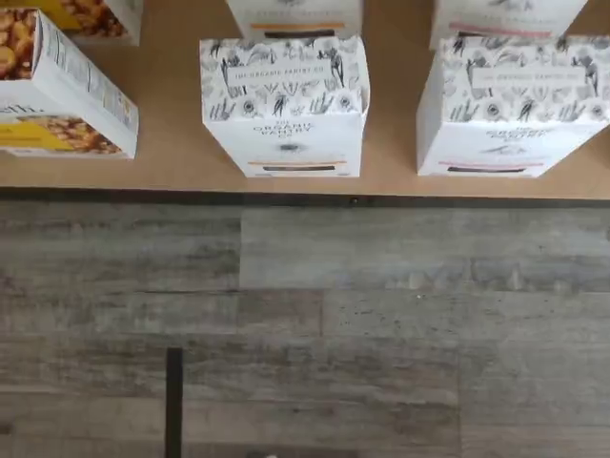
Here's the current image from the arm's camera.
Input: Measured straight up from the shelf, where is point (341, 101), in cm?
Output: 18.5
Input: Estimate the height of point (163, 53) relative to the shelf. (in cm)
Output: 0.0
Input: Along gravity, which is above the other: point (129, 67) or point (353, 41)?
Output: point (353, 41)
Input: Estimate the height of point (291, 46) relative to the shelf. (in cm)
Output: 19.1
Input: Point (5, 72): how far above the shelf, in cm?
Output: 20.0
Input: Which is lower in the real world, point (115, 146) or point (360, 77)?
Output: point (115, 146)
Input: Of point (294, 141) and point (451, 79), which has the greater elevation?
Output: point (451, 79)
